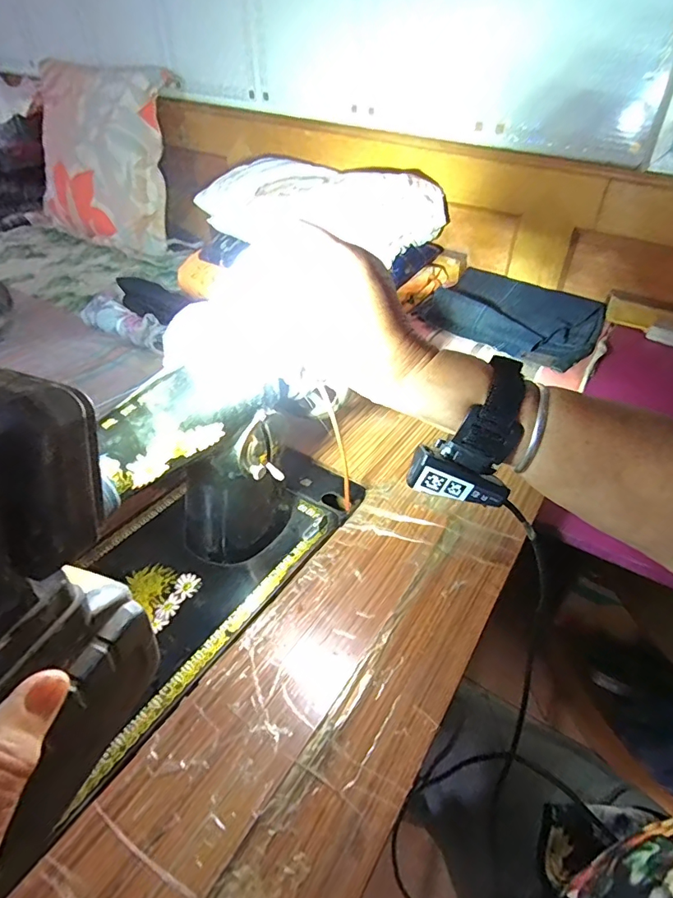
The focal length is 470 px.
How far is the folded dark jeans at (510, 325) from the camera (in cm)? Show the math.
Edges: (424, 300), (595, 347)
Physical size ≈ 36.2 cm
Size in the image = √((595 − 424)² + (347 − 300)²) = 177 px
Depth = focal length × physical size / size in the image = 470 × 36.2 / 177 = 96.1 cm
